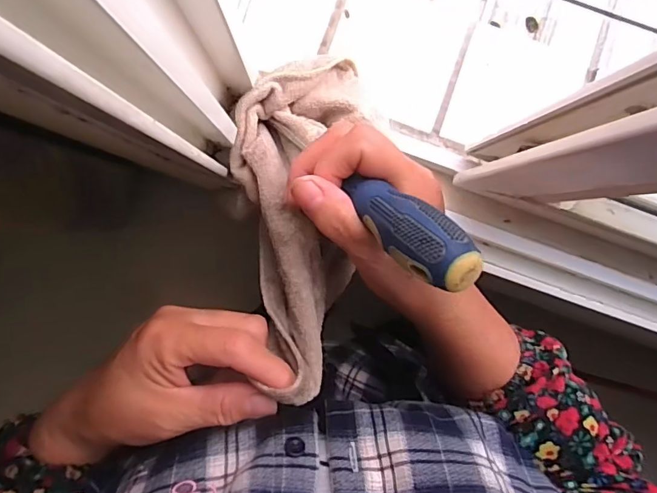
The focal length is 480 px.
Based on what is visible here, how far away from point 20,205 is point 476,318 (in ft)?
3.404

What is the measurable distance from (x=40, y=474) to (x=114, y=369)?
0.278 ft

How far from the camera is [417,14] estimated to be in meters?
1.651

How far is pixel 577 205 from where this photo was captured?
32.0cm

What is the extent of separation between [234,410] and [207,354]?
1.46 inches

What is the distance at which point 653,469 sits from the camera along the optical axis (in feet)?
5.613

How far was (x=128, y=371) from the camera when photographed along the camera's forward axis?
259mm

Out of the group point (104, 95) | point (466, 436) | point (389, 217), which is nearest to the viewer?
point (104, 95)

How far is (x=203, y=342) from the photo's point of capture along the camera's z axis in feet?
0.817

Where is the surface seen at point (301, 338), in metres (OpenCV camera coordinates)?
(-0.015, 0.053, 0.276)

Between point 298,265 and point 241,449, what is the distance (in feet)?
0.351

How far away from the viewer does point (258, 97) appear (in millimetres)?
323

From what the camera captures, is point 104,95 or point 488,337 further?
point 488,337

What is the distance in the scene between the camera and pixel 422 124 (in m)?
1.748

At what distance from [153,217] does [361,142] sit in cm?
124.3

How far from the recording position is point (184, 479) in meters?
0.248

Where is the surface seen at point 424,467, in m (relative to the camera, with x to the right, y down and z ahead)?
(0.049, 0.113, 0.248)

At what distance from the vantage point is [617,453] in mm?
327

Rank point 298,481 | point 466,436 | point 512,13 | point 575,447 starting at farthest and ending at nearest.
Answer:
point 512,13 > point 575,447 > point 466,436 > point 298,481

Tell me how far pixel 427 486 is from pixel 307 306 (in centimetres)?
11.2

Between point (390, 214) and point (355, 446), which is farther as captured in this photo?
point (355, 446)

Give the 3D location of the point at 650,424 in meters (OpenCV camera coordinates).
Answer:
(1.120, 0.622, 1.695)

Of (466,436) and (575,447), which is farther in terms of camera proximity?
(575,447)
